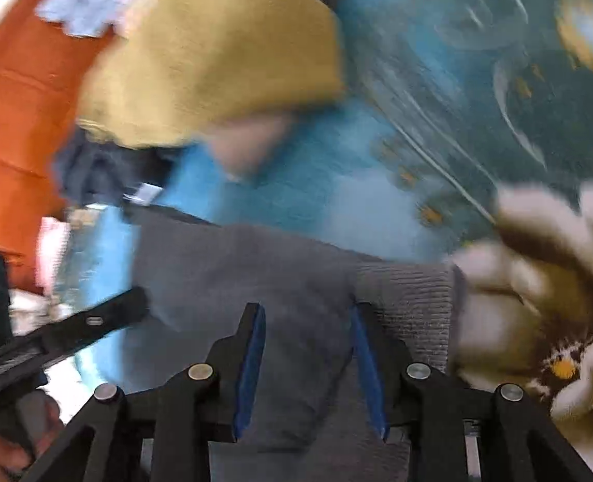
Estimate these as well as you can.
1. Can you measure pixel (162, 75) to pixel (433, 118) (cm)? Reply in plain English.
It's about 28.2cm.
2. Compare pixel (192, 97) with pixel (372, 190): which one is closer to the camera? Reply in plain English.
Should be pixel (372, 190).
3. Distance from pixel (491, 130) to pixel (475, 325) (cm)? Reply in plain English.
The distance is about 10.8cm.
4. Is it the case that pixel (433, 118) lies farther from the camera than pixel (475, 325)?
yes
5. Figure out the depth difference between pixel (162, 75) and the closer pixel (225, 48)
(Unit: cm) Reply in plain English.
About 4.9cm further away.
